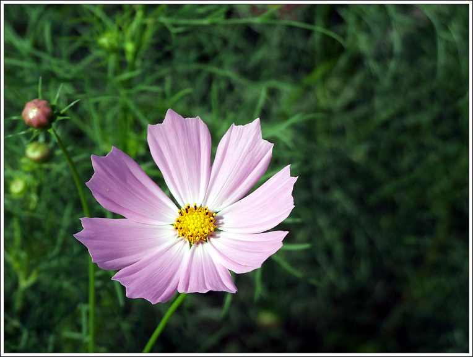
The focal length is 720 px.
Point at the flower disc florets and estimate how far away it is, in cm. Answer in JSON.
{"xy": [195, 223], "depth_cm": 27.2}
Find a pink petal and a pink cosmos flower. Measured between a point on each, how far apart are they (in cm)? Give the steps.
Pink petal: at (121, 240), depth ≈ 24.8 cm
Pink cosmos flower: at (199, 215), depth ≈ 27.3 cm
Difference in the image plane ≈ 2.7 cm
Depth difference = 27.3 − 24.8 = 2.5 cm
Straight-line distance = √(difference in the image plane² + depth difference²) = √(2.7² + 2.5²) = 3.7 cm
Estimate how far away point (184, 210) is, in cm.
27.6
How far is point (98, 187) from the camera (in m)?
0.25
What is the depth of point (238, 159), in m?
0.26
